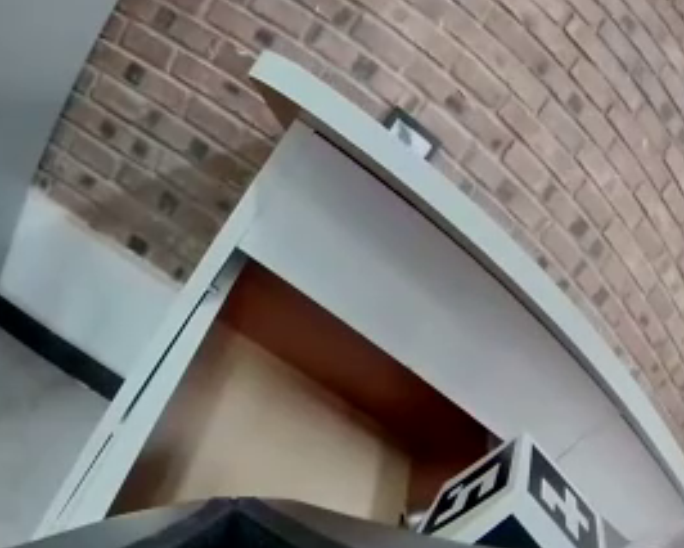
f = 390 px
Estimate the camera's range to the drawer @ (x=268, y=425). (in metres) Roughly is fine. 0.33 m
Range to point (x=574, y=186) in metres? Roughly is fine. 0.81 m
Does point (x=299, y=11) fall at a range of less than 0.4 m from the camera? no
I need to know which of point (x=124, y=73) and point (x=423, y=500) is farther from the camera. point (x=124, y=73)
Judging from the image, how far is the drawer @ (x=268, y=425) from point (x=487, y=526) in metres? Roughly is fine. 0.24 m
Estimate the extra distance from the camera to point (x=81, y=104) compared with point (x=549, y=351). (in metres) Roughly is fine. 0.36 m
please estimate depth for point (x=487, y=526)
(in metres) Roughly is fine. 0.13 m
